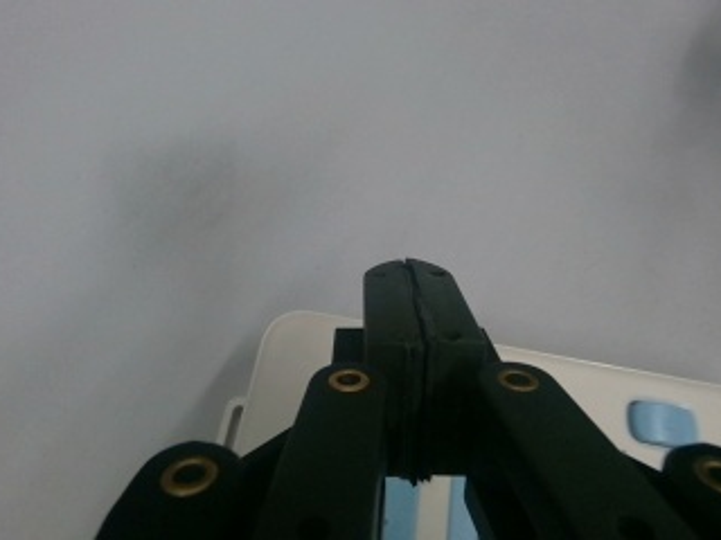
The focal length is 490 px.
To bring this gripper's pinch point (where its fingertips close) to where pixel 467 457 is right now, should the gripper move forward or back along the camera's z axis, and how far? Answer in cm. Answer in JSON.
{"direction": "back", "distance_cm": 3.8}

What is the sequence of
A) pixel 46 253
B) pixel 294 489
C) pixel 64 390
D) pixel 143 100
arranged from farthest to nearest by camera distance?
pixel 143 100 > pixel 46 253 > pixel 64 390 > pixel 294 489

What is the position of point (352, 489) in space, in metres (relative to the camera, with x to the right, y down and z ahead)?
(-0.001, 0.023, 0.051)

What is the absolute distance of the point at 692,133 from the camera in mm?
232

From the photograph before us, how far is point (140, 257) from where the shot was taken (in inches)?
7.13

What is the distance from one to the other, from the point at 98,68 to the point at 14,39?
0.145ft

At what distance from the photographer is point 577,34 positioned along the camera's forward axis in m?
0.26

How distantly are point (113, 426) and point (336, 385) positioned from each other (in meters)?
0.12

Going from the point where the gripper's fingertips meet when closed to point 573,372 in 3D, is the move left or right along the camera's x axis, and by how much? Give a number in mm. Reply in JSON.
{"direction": "right", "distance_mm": 54}

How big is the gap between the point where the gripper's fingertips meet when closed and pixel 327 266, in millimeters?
76

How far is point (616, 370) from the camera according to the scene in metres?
0.15

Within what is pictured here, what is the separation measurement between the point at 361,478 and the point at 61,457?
0.454 ft

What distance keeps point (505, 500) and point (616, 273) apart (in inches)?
6.23

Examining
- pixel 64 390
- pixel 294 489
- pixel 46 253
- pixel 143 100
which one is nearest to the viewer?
pixel 294 489

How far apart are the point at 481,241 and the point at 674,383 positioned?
0.08 metres

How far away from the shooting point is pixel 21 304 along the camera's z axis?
0.17 m

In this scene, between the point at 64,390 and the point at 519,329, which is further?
the point at 519,329

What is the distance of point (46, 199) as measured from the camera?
189 millimetres

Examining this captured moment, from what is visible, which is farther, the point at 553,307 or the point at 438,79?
the point at 438,79

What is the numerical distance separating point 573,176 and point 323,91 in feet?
0.39

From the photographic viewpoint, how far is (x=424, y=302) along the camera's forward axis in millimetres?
85

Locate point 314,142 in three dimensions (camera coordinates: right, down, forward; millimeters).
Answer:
(-20, -55, 212)

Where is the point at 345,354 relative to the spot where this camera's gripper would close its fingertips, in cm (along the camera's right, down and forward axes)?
(-1.2, 0.7, -2.7)

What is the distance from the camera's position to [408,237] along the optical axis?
19.4cm

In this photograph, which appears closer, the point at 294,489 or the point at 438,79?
the point at 294,489

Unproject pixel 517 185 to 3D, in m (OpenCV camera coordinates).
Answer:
(0.067, -0.036, 0.210)

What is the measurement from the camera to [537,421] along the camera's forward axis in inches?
2.41
